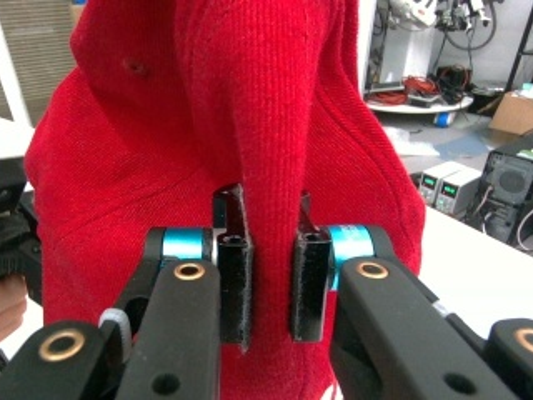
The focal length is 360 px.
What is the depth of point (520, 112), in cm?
210.4
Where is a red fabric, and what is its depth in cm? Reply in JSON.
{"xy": [205, 100], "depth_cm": 9.6}
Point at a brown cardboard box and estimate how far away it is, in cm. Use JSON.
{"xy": [520, 115], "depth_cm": 210.8}
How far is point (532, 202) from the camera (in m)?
1.310
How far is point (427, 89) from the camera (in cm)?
266.3
